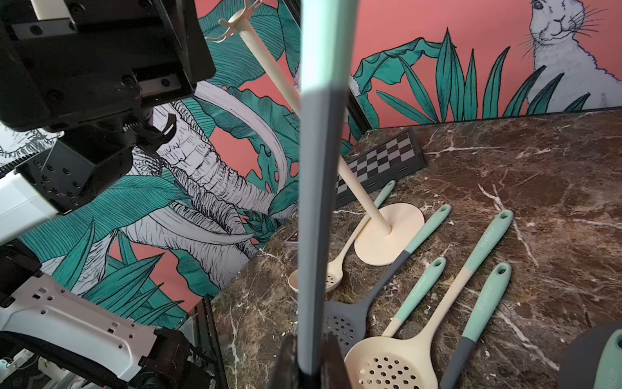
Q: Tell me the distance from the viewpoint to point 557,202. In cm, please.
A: About 35.5cm
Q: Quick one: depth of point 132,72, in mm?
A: About 174mm
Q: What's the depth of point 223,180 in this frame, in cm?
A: About 74.8cm
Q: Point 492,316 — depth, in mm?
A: About 308mm
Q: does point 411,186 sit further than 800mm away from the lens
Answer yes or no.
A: No
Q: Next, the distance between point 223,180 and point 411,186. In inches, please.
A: About 19.6in
